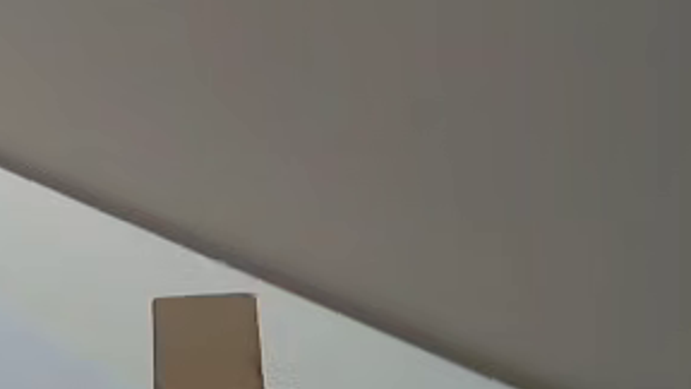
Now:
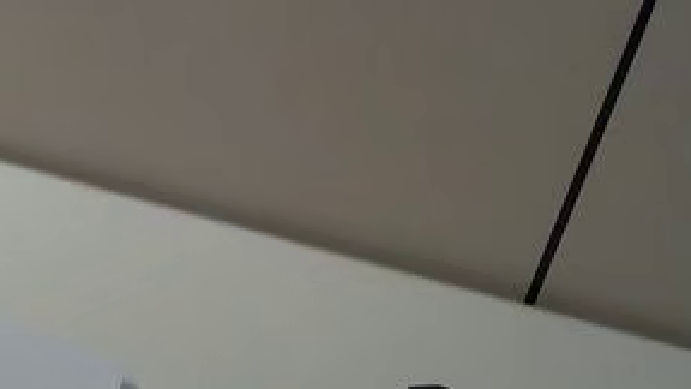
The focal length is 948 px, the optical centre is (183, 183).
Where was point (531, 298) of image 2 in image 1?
out of view
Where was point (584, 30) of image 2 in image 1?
out of view
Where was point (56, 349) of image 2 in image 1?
out of view
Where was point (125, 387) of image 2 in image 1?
out of view
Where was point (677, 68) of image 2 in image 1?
out of view
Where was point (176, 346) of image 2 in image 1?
out of view
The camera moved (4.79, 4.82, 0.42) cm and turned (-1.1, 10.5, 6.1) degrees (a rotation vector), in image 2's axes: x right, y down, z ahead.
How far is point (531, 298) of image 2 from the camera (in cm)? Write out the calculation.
Same point in image 1: out of view, so can't triangulate
Depth ≈ 39.5 cm
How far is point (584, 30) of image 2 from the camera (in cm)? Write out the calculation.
Same point in image 1: out of view, so can't triangulate
Depth ≈ 33.0 cm
